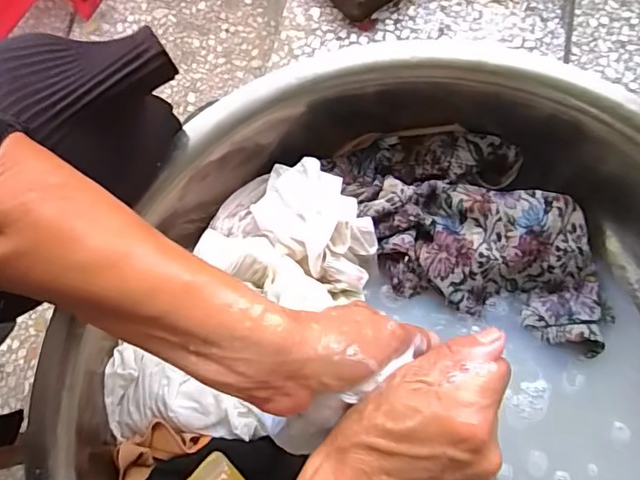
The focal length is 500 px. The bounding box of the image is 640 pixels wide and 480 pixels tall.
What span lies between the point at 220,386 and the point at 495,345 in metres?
0.148

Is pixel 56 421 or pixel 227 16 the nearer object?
pixel 56 421

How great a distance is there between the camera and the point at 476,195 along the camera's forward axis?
52.7 cm

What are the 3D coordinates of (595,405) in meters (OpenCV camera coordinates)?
(0.287, 0.172, 0.522)

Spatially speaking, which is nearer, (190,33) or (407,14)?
(407,14)

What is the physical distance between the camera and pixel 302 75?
46.2 centimetres

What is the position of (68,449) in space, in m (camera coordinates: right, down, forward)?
(-0.199, 0.166, 0.398)

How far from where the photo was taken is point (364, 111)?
0.589 metres

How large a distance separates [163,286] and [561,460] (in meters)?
0.463

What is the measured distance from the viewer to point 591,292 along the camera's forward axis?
1.767 ft

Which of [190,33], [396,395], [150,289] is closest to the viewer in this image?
[150,289]

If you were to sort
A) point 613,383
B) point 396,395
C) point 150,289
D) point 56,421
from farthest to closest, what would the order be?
point 613,383, point 56,421, point 396,395, point 150,289

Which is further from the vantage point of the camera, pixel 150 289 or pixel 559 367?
pixel 559 367

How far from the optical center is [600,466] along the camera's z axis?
506mm

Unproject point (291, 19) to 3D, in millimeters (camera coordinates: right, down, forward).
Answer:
(-37, -288, 657)

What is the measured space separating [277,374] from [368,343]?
52 millimetres

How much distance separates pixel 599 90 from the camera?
46.8 cm

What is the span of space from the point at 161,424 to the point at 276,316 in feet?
0.831

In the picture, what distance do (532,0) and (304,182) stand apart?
43.9 cm

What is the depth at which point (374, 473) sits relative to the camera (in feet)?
0.861

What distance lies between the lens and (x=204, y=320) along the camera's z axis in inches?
9.71

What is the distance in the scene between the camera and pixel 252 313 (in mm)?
253

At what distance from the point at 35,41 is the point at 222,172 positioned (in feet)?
0.897
